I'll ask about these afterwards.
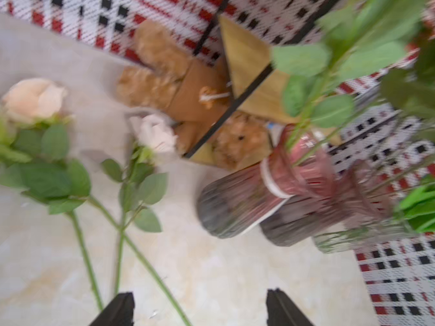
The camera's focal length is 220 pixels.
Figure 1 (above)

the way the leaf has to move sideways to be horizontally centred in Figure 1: right.
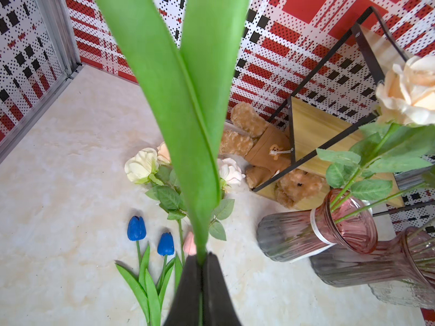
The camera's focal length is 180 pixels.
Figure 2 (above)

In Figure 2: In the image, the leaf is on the right.
